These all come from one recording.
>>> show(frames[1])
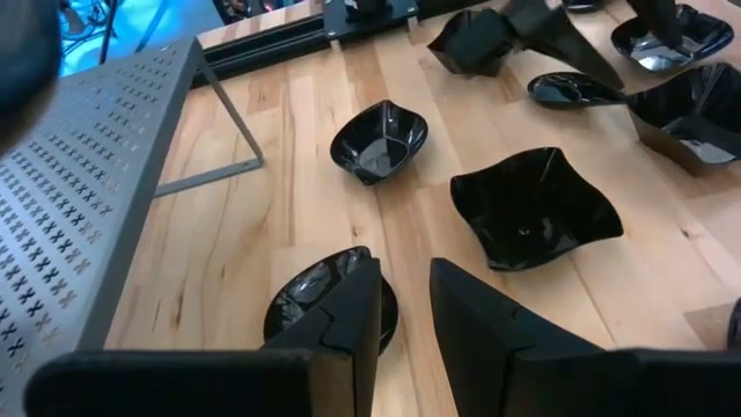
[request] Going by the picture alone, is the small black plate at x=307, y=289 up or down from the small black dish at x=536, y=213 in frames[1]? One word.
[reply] down
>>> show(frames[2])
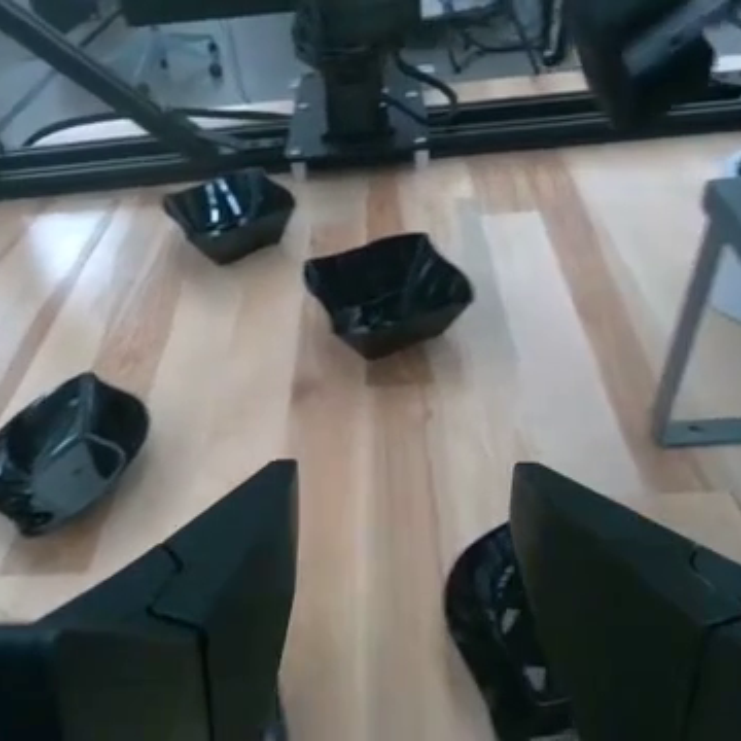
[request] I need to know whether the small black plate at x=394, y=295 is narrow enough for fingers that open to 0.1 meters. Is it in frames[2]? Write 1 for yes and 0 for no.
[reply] 1
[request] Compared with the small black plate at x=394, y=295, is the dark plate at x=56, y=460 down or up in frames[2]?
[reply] down
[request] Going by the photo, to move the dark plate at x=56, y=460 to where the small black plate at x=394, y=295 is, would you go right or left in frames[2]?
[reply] right
